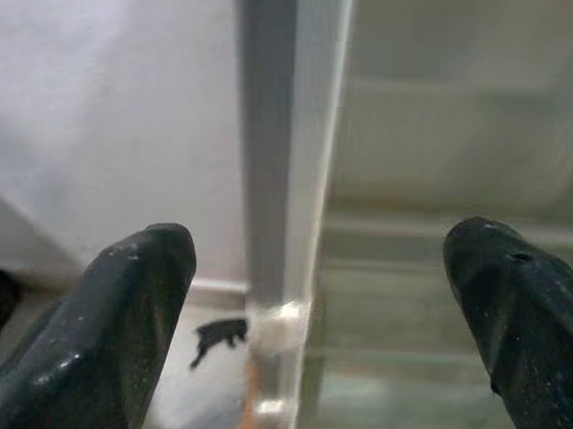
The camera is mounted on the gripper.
How much distance separates the camera from the point at x=109, y=112 in cm? Return JSON.
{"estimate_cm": 66.6}
Range to the point at x=554, y=296 in cm? Return JSON.
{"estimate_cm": 6.5}
Does the point at x=73, y=77 or the point at x=564, y=288 sit farther from the camera? Return JSON.
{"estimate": "point at x=73, y=77"}
